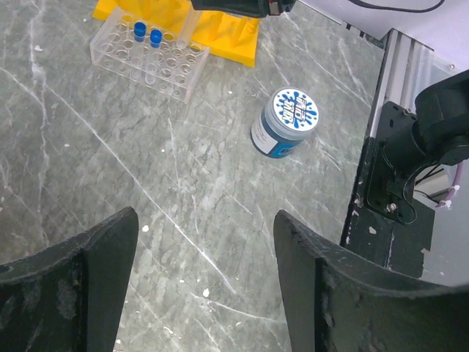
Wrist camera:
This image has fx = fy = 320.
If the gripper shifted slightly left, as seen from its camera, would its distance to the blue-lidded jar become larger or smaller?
larger
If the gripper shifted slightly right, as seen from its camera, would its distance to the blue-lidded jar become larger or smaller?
smaller
